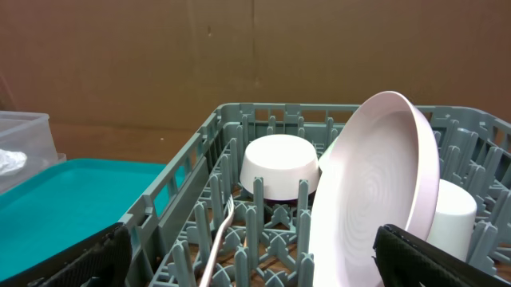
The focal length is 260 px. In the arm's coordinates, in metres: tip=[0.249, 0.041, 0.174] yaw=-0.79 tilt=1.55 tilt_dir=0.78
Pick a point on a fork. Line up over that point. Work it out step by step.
Fork: pixel (210, 266)
Going straight down, the gripper lands: below the picture
Gap right in the picture ≈ -0.046 m
Gap up in the picture ≈ 0.107 m
Picture right, in the arm's axes = (cos(yaw), sin(yaw)) = (cos(-0.79), sin(-0.79)) = (0.704, -0.710)
Picture up, in the arm's axes = (-sin(yaw), cos(yaw)) = (0.710, 0.704)
Move = gap right × picture right + gap up × picture up = -0.046 × (0.704, -0.710) + 0.107 × (0.710, 0.704) = (0.044, 0.108) m
Goal = tip + move = (0.249, 0.041) + (0.044, 0.108) = (0.293, 0.149) m
Distance to move = √(0.044² + 0.108²) = 0.117 m
Lined up already (within 0.02 m)? 0.117 ≥ 0.02, so no
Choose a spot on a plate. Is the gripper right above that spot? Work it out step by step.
Plate: pixel (377, 191)
Going straight down, the gripper lands: below the picture
Gap right in the picture ≈ 0.113 m
Gap up in the picture ≈ 0.126 m
Picture right, in the arm's axes = (cos(yaw), sin(yaw)) = (cos(-0.79), sin(-0.79)) = (0.704, -0.710)
Picture up, in the arm's axes = (-sin(yaw), cos(yaw)) = (0.710, 0.704)
Move = gap right × picture right + gap up × picture up = 0.113 × (0.704, -0.710) + 0.126 × (0.710, 0.704) = (0.169, 0.008) m
Goal = tip + move = (0.249, 0.041) + (0.169, 0.008) = (0.418, 0.049) m
Distance to move = √(0.169² + 0.008²) = 0.169 m
Lined up (within 0.02 m)? 0.169 ≥ 0.02, so no
